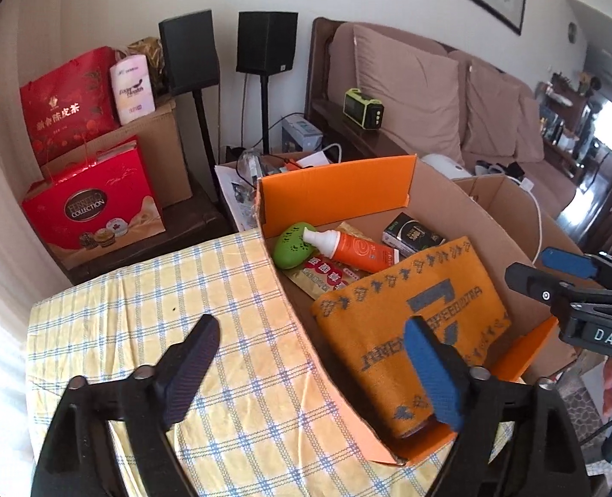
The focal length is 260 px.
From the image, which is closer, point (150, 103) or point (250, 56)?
point (150, 103)

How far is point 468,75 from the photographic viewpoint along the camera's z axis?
855 millimetres

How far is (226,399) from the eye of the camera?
20.6cm

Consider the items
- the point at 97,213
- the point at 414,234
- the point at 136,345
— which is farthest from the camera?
the point at 97,213

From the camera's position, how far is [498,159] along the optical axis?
1049mm

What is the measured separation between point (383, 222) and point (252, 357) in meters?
0.256

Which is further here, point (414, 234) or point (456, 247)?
point (414, 234)

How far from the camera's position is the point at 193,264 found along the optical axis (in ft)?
1.007

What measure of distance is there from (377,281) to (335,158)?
627mm

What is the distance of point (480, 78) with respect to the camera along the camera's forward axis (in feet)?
2.840

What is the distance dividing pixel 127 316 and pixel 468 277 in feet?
1.275

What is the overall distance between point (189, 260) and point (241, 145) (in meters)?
0.778

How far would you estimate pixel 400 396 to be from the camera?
0.141 m

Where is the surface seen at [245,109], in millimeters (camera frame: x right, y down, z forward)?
(-224, -512, 859)

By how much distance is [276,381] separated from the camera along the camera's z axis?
223 millimetres

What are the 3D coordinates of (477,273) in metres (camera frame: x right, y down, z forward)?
(0.192, 0.029, 0.251)

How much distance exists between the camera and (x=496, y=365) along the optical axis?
8.16 inches

